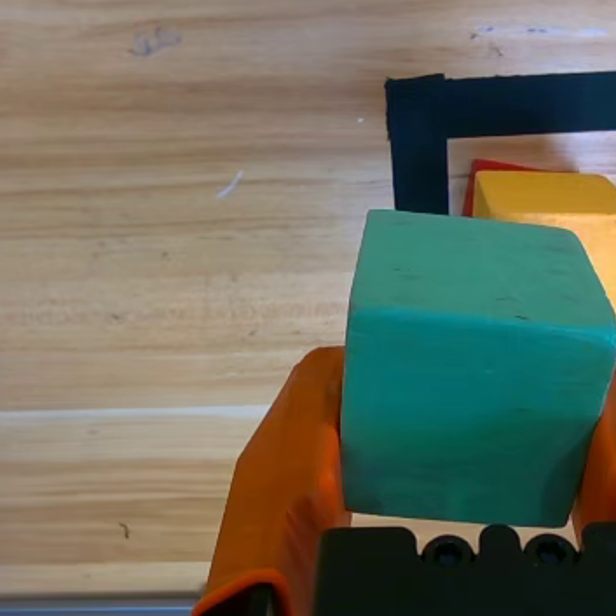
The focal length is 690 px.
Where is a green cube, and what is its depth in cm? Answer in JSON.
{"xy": [473, 370], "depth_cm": 10.7}
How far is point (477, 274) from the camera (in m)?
0.11
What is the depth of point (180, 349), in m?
0.28
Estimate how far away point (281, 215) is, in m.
0.25
